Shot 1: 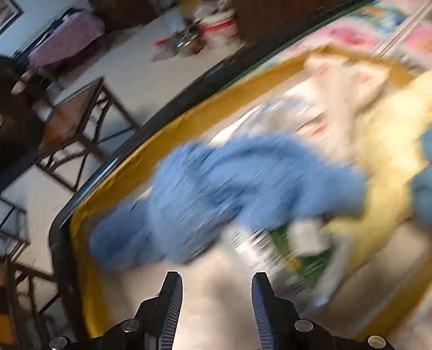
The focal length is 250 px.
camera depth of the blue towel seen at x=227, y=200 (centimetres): 14
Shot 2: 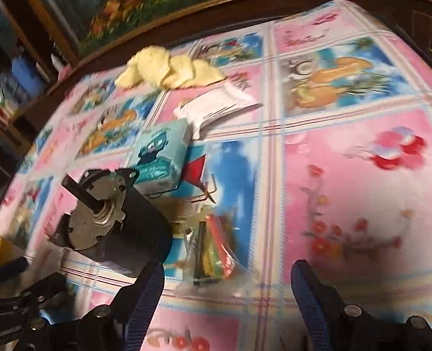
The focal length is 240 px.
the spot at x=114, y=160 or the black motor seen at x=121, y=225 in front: black motor seen at x=121, y=225
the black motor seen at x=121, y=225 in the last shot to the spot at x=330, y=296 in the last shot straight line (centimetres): 11
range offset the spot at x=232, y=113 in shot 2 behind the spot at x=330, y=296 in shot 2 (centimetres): 16
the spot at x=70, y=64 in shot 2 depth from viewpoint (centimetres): 119
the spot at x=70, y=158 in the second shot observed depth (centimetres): 33
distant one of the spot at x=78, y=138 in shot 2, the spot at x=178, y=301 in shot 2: spot at x=78, y=138 in shot 2
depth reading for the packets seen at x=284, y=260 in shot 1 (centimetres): 12
